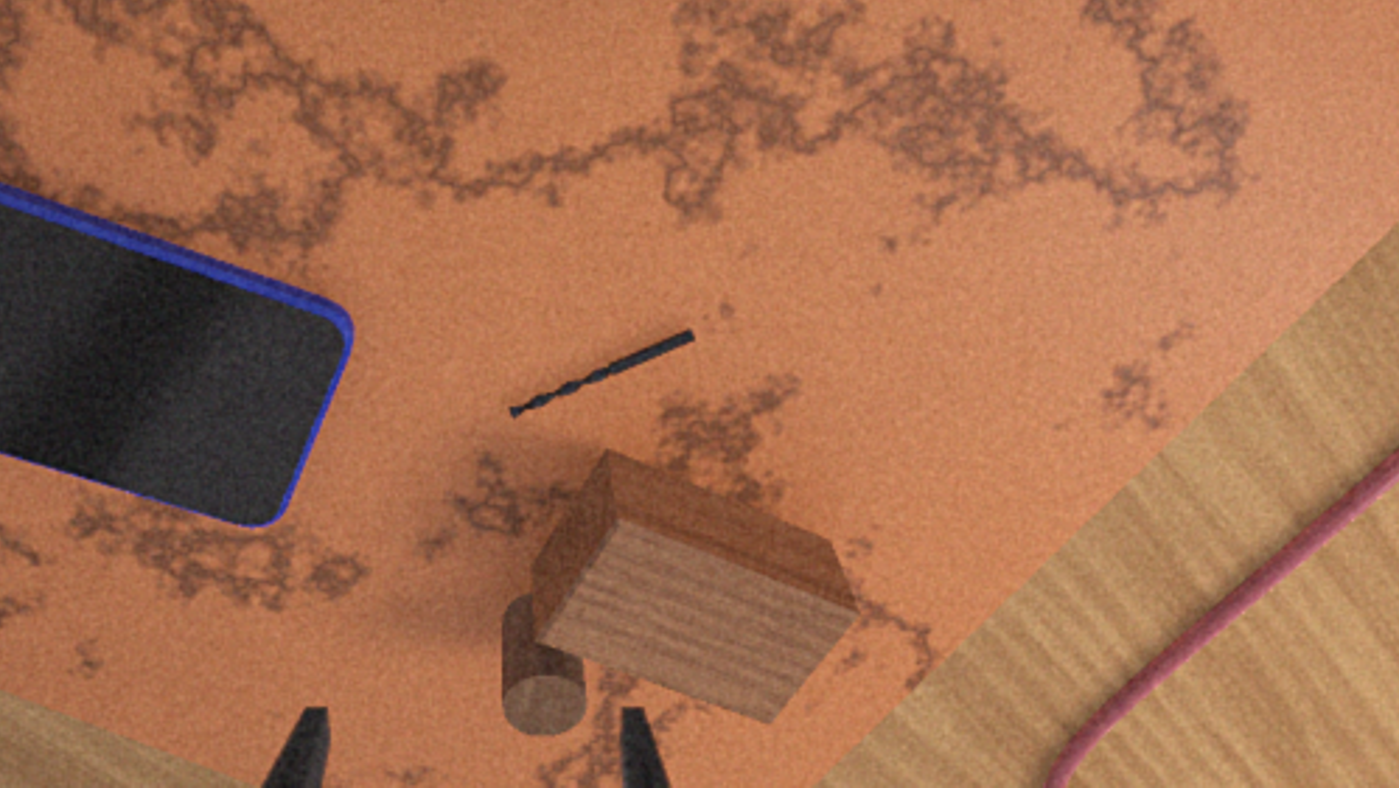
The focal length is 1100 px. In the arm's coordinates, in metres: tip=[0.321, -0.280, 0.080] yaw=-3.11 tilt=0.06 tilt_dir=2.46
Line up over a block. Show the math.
Block: pixel (688, 590)
Going straight down, the gripper lands at: (489, 205)
Offset right in the image ~ 0.052 m
Offset up in the image ~ -0.100 m
Image right, in the arm's axes = (cos(yaw), sin(yaw)) = (cos(-3.11), sin(-3.11)) = (-1.000, -0.032)
Image up, in the arm's axes = (-sin(yaw), cos(yaw)) = (0.032, -1.000)
Move = offset right * image right + offset up * image up = 0.052 * (-1.000, -0.032) + (-0.100) * (0.032, -1.000) = (-0.055, 0.098) m
Target = tip + move = (0.321, -0.280) + (-0.055, 0.098) = (0.266, -0.182) m
Length of the move = sqrt((-0.055)**2 + 0.098**2) = 0.112 m
Lined up to begin with (within 0.02 m)? 0.112 >= 0.02, so no
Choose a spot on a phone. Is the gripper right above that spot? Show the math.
Phone: pixel (1, 318)
Going straight down, the gripper lands at: (489, 205)
Offset right in the image ~ -0.126 m
Offset up in the image ~ -0.025 m
Image right, in the arm's axes = (cos(yaw), sin(yaw)) = (cos(-3.11), sin(-3.11)) = (-1.000, -0.032)
Image up, in the arm's axes = (-sin(yaw), cos(yaw)) = (0.032, -1.000)
Move = offset right * image right + offset up * image up = -0.126 * (-1.000, -0.032) + (-0.025) * (0.032, -1.000) = (0.125, 0.029) m
Target = tip + move = (0.321, -0.280) + (0.125, 0.029) = (0.446, -0.251) m
Length of the move = sqrt(0.125**2 + 0.029**2) = 0.128 m
Lined up (within 0.02 m)? 0.128 >= 0.02, so no
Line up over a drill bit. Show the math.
Drill bit: pixel (609, 371)
Going straight down, the gripper lands at: (489, 205)
Offset right in the image ~ 0.031 m
Offset up in the image ~ -0.048 m
Image right, in the arm's axes = (cos(yaw), sin(yaw)) = (cos(-3.11), sin(-3.11)) = (-1.000, -0.032)
Image up, in the arm's axes = (-sin(yaw), cos(yaw)) = (0.032, -1.000)
Move = offset right * image right + offset up * image up = 0.031 * (-1.000, -0.032) + (-0.048) * (0.032, -1.000) = (-0.033, 0.047) m
Target = tip + move = (0.321, -0.280) + (-0.033, 0.047) = (0.288, -0.233) m
Length of the move = sqrt((-0.033)**2 + 0.047**2) = 0.057 m
Lined up to begin with (within 0.02 m)? 0.057 >= 0.02, so no
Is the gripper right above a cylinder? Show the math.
Cylinder: pixel (539, 677)
Going straight down, the gripper lands at: (489, 205)
Offset right in the image ~ 0.011 m
Offset up in the image ~ -0.129 m
Image right, in the arm's axes = (cos(yaw), sin(yaw)) = (cos(-3.11), sin(-3.11)) = (-1.000, -0.032)
Image up, in the arm's axes = (-sin(yaw), cos(yaw)) = (0.032, -1.000)
Move = offset right * image right + offset up * image up = 0.011 * (-1.000, -0.032) + (-0.129) * (0.032, -1.000) = (-0.015, 0.129) m
Target = tip + move = (0.321, -0.280) + (-0.015, 0.129) = (0.306, -0.151) m
Length of the move = sqrt((-0.015)**2 + 0.129**2) = 0.130 m
Lined up (within 0.02 m)? 0.130 >= 0.02, so no
